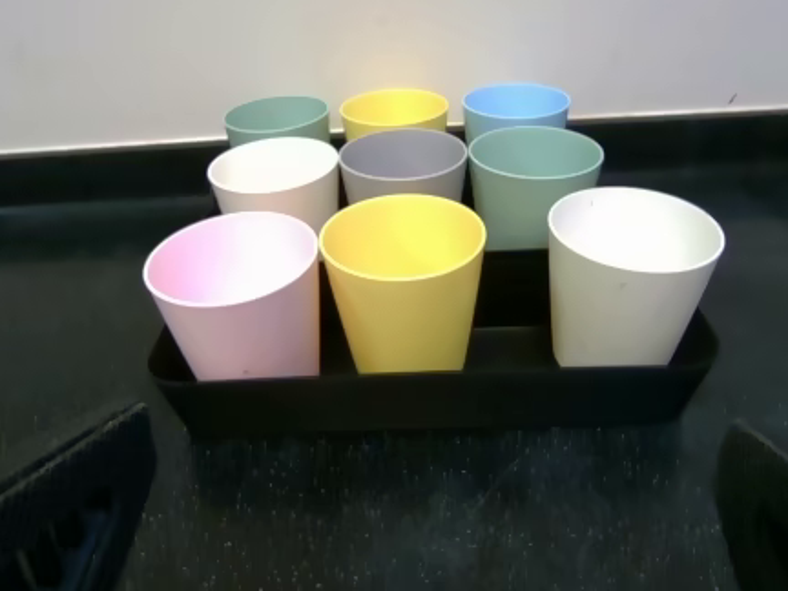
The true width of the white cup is 0.07 meters.
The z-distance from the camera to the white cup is 0.24 meters.
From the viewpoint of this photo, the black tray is 0.28 meters away.
